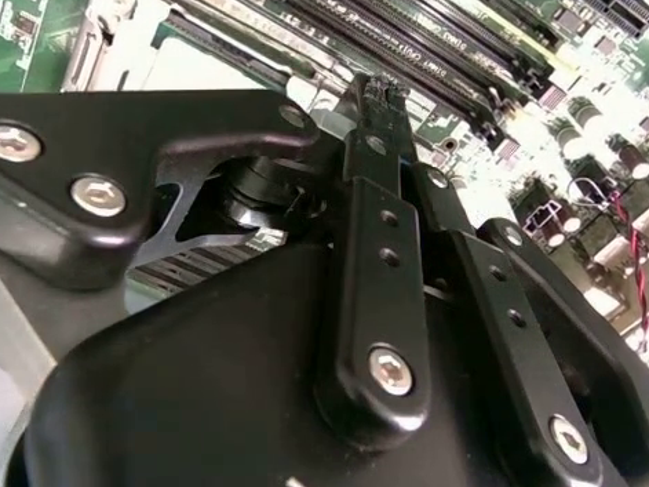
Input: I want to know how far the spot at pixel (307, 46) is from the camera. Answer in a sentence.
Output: The distance between the lens and the spot at pixel (307, 46) is 6.6 inches.
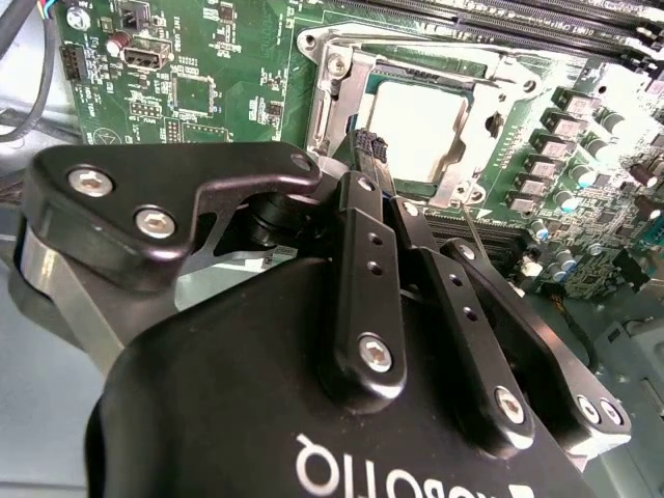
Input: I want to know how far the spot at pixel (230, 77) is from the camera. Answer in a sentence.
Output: The distance between the lens and the spot at pixel (230, 77) is 6.7 inches.
